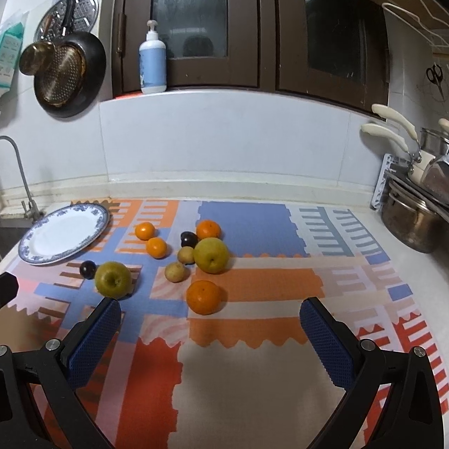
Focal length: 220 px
Say how far the blue-and-white patterned plate at (69, 228) is from the orange at (202, 295). Use a full sentence.
The blue-and-white patterned plate at (69, 228) and the orange at (202, 295) are 0.339 m apart.
Which is the more faraway one, the orange at (202, 295) or the blue-and-white patterned plate? Use a full sentence.
Measured from the camera, the farther of the orange at (202, 295) and the blue-and-white patterned plate is the blue-and-white patterned plate.
Tell me the width of the orange at (202, 295) in the real world. Tell me briefly.
The orange at (202, 295) is approximately 0.039 m in width.
What's the camera's distance to the soap bottle? Use a full sentence.
By my estimate, the soap bottle is 0.357 m from the camera.
